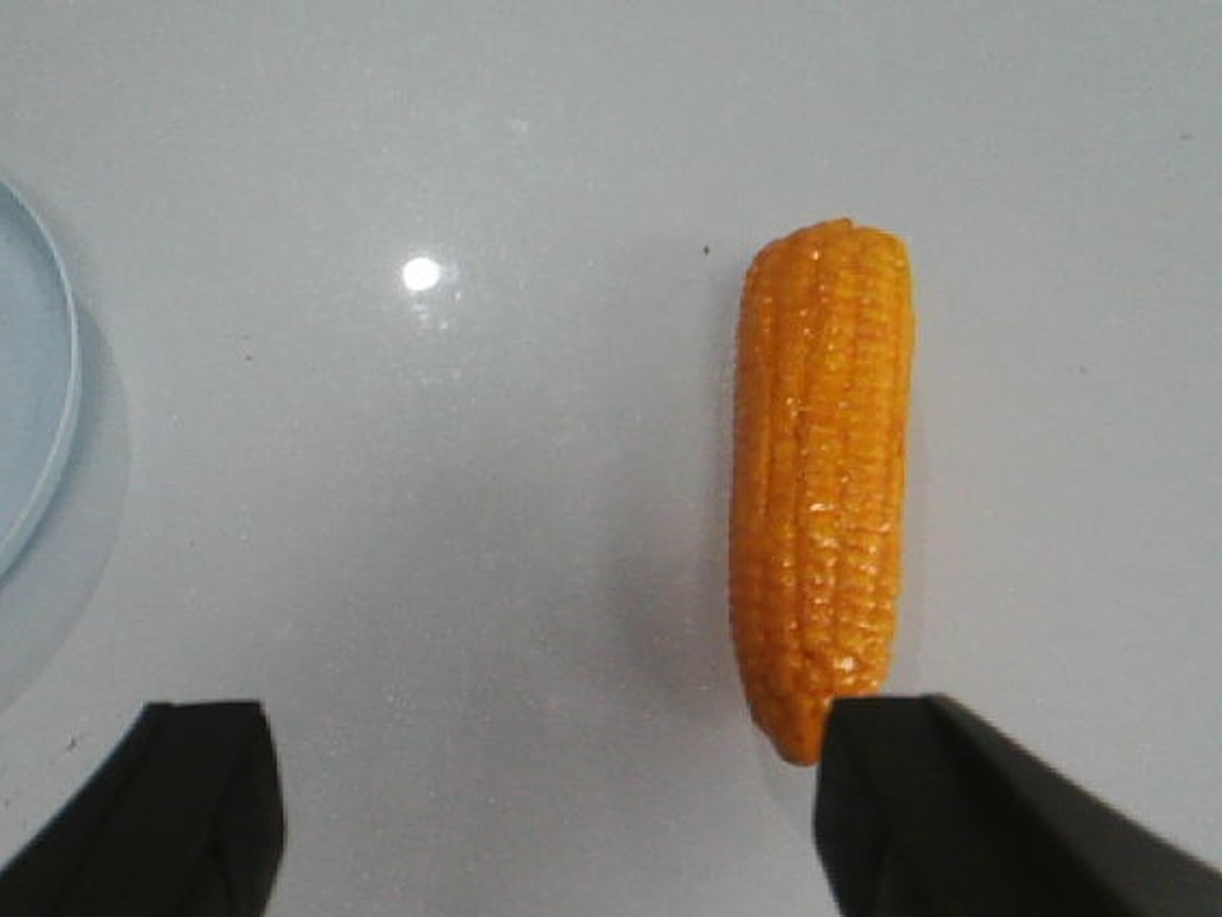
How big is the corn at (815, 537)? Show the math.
Actual size ≈ 13.4 cm
Edges: (805, 762), (831, 220)
Size in pixels = √((831 - 805)² + (762 - 220)²) = 543 px
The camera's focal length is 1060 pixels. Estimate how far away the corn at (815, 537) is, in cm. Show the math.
Distance = focal length × actual size / size in pixels = 1060 × 13.4 / 543 = 26.2 cm
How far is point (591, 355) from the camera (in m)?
0.31
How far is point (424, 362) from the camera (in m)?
0.32
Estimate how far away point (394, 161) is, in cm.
33.9
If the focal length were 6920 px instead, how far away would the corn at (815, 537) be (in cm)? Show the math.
Distance = focal length × actual size / size in pixels = 6920 × 13.4 / 543 = 170.8 cm
